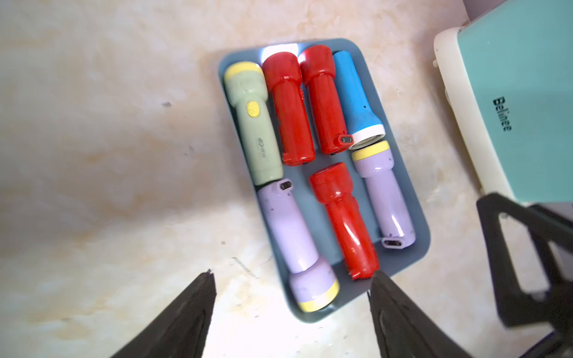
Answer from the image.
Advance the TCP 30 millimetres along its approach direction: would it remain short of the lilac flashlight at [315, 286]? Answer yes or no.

Yes

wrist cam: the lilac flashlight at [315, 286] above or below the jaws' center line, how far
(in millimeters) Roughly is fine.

Down by 86 millimetres

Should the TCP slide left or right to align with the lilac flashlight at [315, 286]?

Right

